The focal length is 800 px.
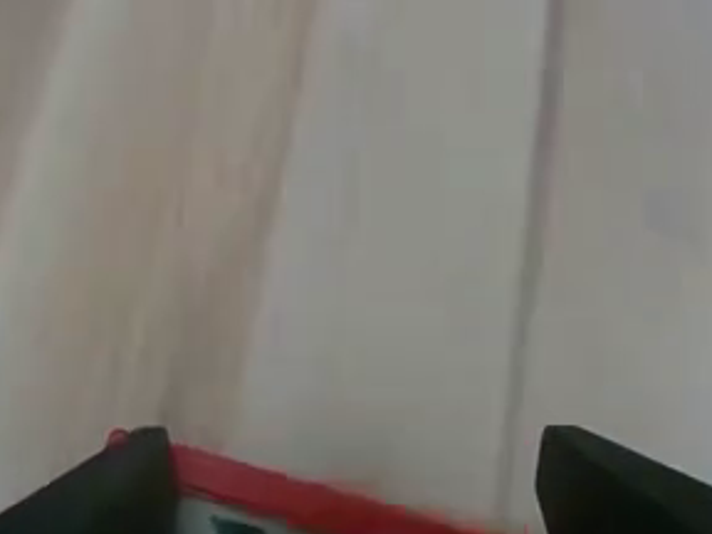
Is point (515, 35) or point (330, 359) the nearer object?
point (330, 359)

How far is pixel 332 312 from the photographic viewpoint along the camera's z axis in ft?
0.433

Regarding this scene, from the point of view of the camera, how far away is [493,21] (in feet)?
0.512

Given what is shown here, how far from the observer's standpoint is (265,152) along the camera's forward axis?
5.48 inches

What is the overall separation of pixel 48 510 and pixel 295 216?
2.86 inches

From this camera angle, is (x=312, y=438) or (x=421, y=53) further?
(x=421, y=53)

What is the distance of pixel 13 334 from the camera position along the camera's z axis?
0.399 ft

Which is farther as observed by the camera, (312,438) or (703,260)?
(703,260)

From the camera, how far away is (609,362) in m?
0.138

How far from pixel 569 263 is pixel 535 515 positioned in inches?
1.72

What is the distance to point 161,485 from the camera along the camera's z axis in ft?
0.309

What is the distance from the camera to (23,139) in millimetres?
132

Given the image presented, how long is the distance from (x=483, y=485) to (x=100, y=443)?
60 millimetres

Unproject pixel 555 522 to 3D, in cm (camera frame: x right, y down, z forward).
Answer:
(2.5, 3.3, 10.2)

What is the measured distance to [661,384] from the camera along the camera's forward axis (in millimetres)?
138

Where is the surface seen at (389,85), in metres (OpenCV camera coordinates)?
(0.006, -0.032, 0.148)

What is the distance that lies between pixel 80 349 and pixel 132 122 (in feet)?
0.133

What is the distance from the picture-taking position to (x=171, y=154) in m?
0.136

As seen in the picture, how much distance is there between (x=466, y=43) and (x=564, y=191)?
0.109 feet

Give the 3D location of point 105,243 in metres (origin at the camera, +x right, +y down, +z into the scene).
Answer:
(-0.041, -0.004, 0.129)
